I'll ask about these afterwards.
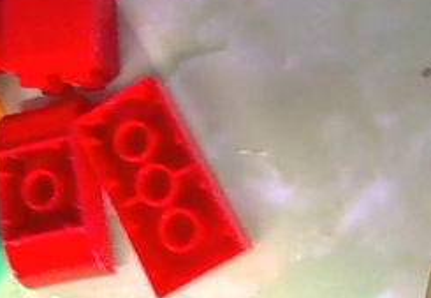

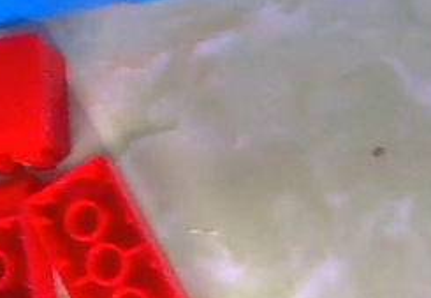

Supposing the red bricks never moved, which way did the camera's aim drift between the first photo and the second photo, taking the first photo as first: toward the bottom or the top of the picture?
The top.
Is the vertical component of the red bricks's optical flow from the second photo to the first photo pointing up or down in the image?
Up.
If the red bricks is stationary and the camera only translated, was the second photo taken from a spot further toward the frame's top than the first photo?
Yes.
